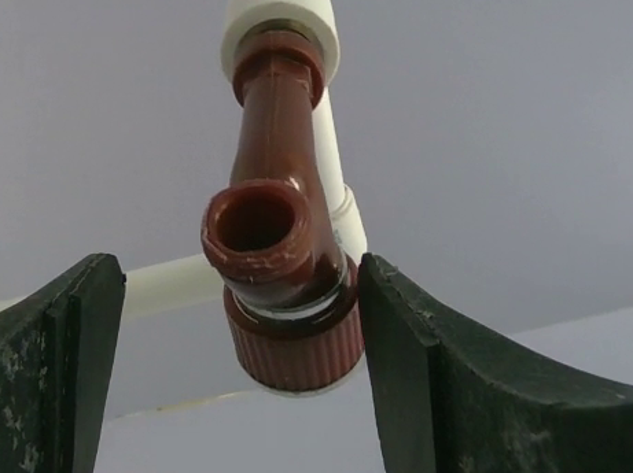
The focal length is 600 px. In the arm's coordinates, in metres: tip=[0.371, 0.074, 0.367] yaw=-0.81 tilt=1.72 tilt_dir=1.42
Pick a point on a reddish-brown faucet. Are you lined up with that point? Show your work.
Reddish-brown faucet: at (273, 252)
Spot straight below the gripper: left of the picture
Gap right in the picture ≈ -0.014 m, after correcting for the viewing angle (in raw pixels, the point is right of the landing spot)
Gap up in the picture ≈ -0.043 m
Picture right, in the arm's axes = (cos(yaw), sin(yaw)) = (cos(-0.81), sin(-0.81)) = (0.689, -0.724)
Picture up, in the arm's axes = (-sin(yaw), cos(yaw)) = (0.724, 0.689)
Move = gap right · picture right + gap up · picture up = -0.014 · (0.689, -0.724) + (-0.043) · (0.724, 0.689) = (-0.041, -0.019) m
Target = tip + move = (0.371, 0.074) + (-0.041, -0.019) = (0.330, 0.055) m
Length of the move = √((-0.041)² + (-0.019)²) = 0.045 m
Lined up (within 0.02 m)? 0.045 ≥ 0.02, so no
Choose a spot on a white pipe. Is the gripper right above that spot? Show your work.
White pipe: at (176, 284)
Spot straight below the gripper: left of the picture
Gap right in the picture ≈ 0.049 m
Gap up in the picture ≈ 0.144 m
Picture right, in the arm's axes = (cos(yaw), sin(yaw)) = (cos(-0.81), sin(-0.81)) = (0.689, -0.724)
Picture up, in the arm's axes = (-sin(yaw), cos(yaw)) = (0.724, 0.689)
Move = gap right · picture right + gap up · picture up = 0.049 · (0.689, -0.724) + 0.144 · (0.724, 0.689) = (0.138, 0.064) m
Target = tip + move = (0.371, 0.074) + (0.138, 0.064) = (0.509, 0.138) m
Length of the move = √(0.138² + 0.064²) = 0.152 m
Lined up (within 0.02 m)? 0.152 ≥ 0.02, so no
